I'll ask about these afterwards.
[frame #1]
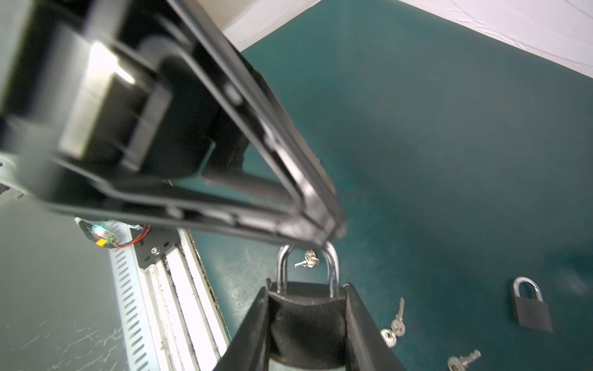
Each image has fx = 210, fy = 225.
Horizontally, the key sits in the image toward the right.
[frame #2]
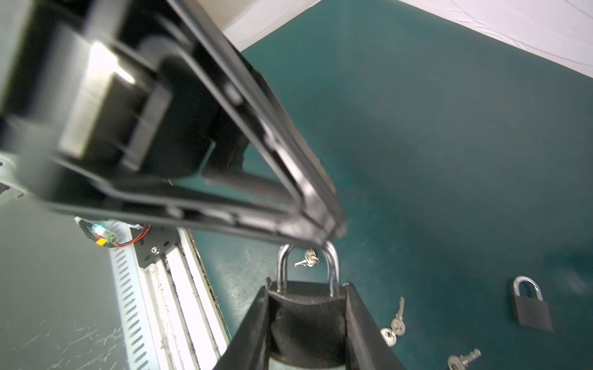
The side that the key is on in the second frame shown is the right.
